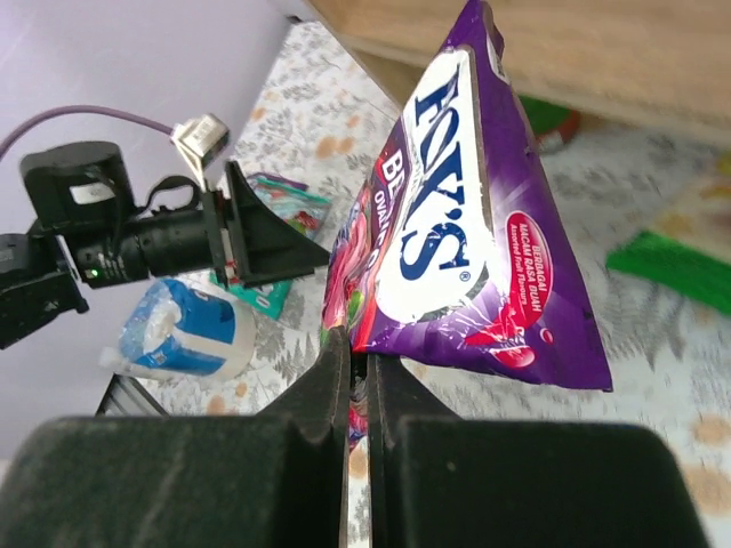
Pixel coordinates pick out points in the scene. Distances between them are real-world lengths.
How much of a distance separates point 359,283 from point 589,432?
0.349 feet

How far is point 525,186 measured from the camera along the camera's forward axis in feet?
0.367

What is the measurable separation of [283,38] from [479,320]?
93.4cm

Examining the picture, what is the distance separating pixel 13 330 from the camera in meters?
0.341

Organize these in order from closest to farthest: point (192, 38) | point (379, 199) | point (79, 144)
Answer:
point (379, 199)
point (79, 144)
point (192, 38)

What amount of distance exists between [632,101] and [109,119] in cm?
74.1

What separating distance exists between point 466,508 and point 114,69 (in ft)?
2.746

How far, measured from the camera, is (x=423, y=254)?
0.386 ft

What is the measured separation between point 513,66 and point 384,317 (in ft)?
0.604

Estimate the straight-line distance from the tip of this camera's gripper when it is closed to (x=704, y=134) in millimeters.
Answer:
159

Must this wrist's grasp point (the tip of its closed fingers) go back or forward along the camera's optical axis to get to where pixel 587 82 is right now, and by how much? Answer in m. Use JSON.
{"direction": "forward", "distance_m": 0.057}

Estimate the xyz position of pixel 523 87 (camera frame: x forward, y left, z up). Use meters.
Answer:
(0.233, -0.082, 0.100)

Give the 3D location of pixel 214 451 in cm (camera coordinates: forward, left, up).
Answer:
(3.2, 1.1, -1.3)

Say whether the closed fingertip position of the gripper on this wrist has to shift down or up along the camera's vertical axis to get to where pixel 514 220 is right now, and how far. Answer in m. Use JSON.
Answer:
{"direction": "up", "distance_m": 0.033}

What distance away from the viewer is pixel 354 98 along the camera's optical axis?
65.4cm

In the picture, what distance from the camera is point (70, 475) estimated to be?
3.1 cm

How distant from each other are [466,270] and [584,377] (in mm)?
36

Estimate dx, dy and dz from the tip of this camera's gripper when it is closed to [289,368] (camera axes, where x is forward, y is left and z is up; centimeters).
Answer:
(41.0, 9.4, -9.2)

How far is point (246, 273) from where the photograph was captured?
1.188 feet

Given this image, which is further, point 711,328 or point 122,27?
point 122,27

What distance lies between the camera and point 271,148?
742 millimetres

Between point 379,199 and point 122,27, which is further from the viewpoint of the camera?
point 122,27

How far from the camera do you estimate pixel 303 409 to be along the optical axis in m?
0.080

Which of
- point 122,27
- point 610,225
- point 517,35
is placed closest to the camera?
point 517,35

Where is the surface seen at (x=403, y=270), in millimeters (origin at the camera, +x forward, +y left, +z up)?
(120, -10, 2)

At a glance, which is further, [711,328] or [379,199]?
[711,328]

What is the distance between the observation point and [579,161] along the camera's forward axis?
0.422m
